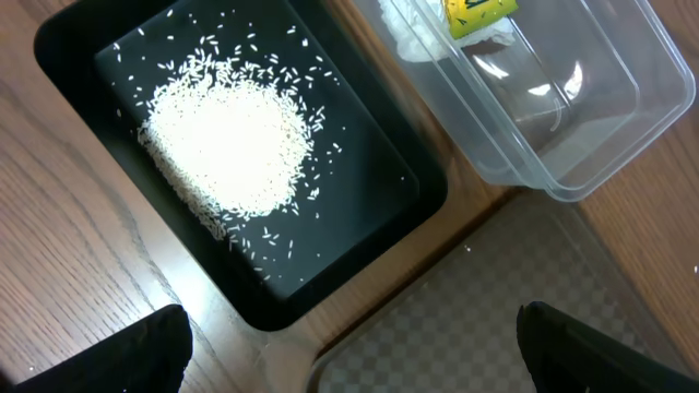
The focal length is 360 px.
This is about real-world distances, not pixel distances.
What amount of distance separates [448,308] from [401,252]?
0.066 metres

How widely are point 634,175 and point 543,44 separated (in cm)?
15.9

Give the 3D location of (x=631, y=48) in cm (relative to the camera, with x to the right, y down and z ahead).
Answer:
(20.5, -11.0, 25.9)

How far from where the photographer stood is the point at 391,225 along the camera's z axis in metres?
0.307

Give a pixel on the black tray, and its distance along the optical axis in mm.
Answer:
(360, 236), 305 mm

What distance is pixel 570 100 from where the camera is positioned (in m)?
0.320

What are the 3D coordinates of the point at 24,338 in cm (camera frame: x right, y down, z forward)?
(-25.5, 11.0, 27.2)

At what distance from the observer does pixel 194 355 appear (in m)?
0.289

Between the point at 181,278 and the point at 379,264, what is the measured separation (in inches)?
6.47

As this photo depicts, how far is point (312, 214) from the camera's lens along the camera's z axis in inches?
11.78

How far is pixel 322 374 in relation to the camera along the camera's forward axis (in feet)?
0.989

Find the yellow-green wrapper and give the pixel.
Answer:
[474,13]

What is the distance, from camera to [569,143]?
0.973 ft

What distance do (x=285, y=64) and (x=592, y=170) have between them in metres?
0.244

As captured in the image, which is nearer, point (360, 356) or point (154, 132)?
point (154, 132)

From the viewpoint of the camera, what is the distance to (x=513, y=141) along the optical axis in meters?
0.226

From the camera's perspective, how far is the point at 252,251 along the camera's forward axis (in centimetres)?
29.2
